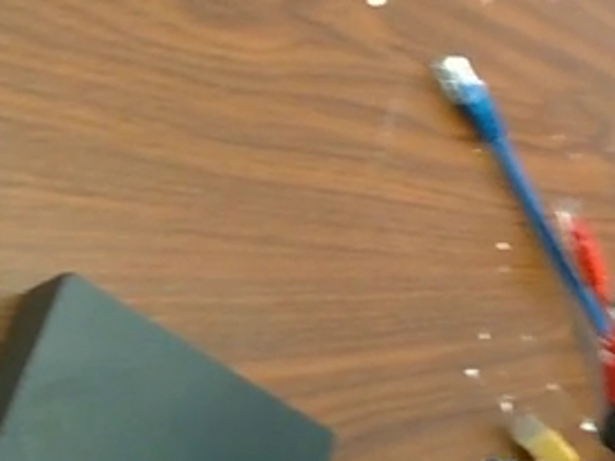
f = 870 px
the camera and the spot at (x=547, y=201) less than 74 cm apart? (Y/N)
Y.
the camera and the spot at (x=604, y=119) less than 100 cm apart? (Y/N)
Y.
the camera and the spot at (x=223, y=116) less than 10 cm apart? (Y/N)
N.
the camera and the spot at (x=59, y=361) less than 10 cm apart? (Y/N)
N.
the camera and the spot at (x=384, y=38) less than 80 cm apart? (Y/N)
Y.
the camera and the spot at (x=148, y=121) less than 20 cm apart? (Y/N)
N.
